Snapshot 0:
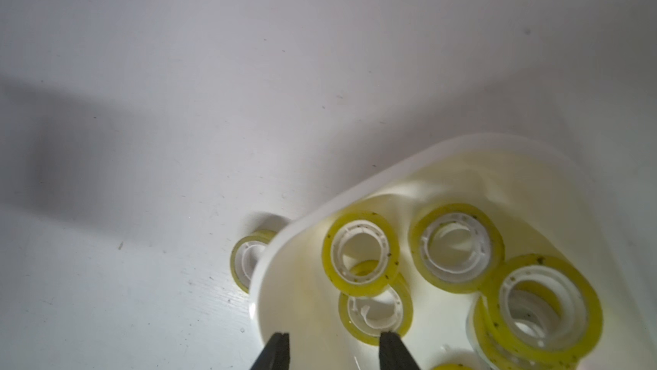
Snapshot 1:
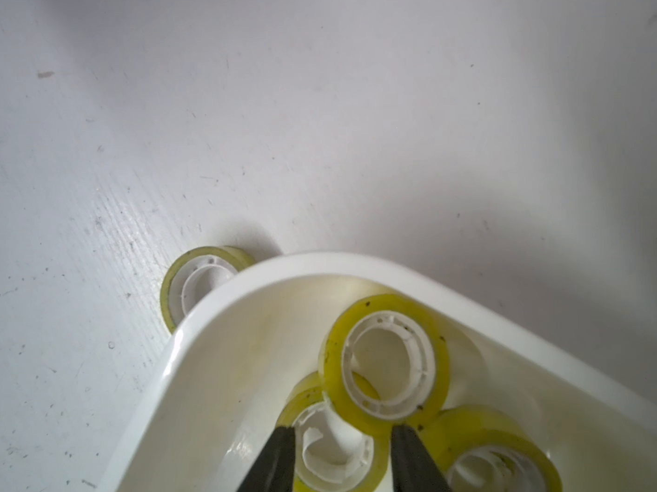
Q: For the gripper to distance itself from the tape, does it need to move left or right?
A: Right
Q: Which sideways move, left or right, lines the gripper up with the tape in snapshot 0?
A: Right
